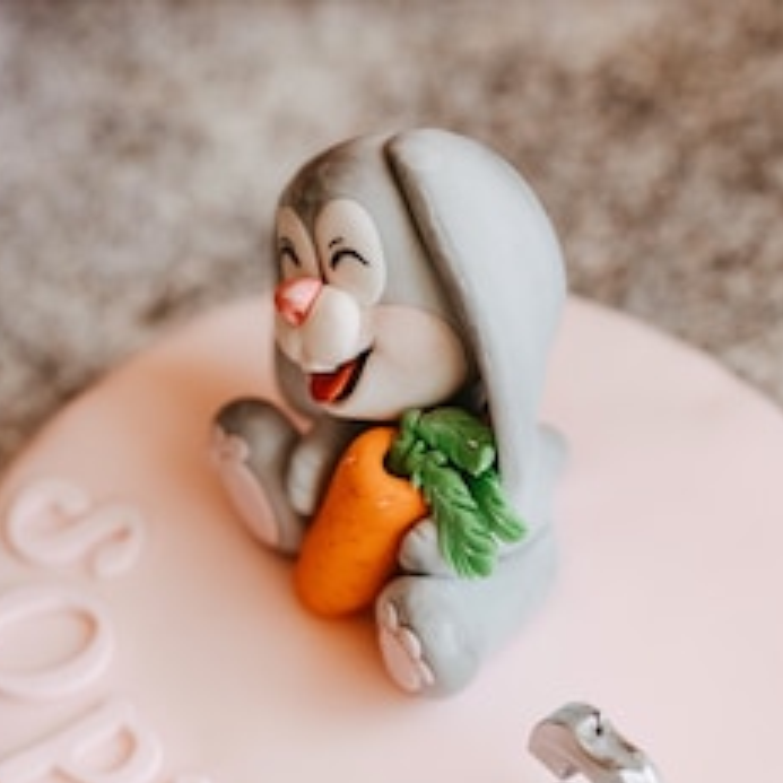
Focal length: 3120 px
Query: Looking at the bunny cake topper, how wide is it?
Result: Maybe 6.3 cm.
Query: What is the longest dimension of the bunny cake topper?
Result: That's around 10.9 cm.
